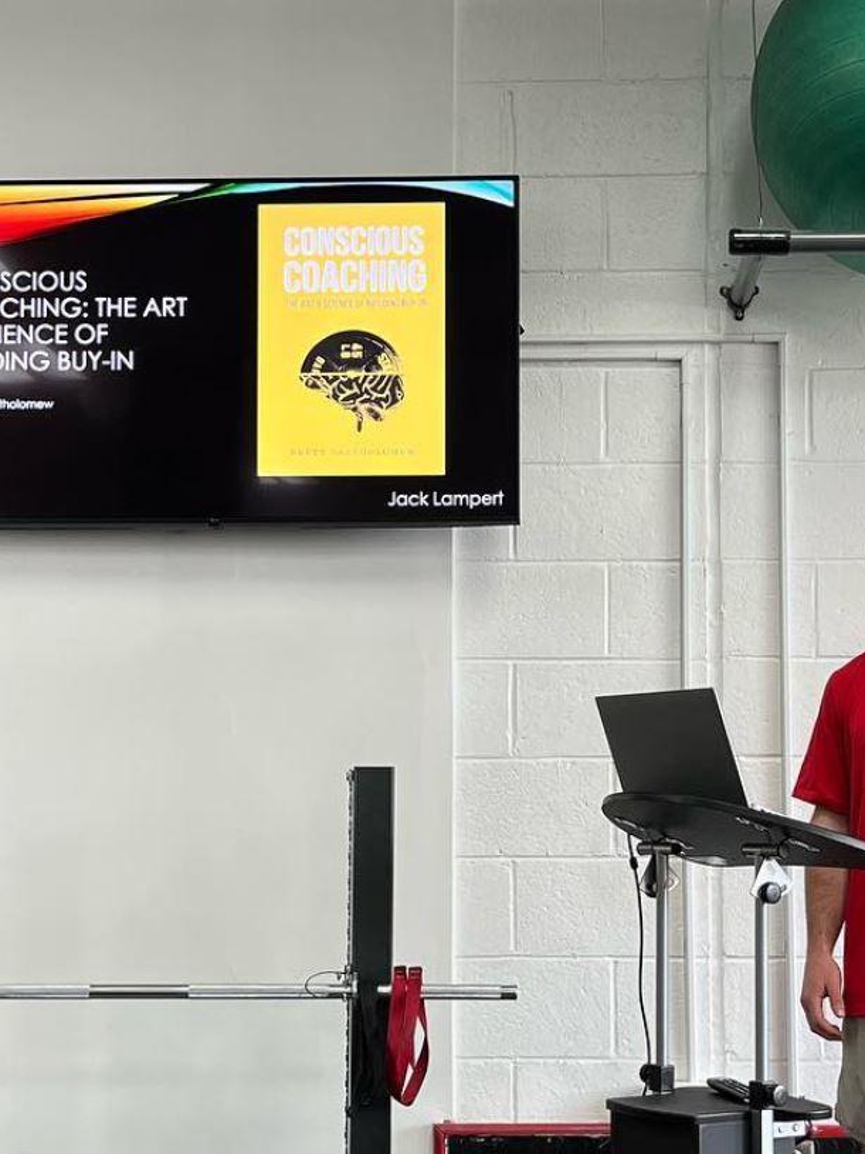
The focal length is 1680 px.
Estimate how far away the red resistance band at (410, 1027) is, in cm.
264.1
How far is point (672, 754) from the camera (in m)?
2.49
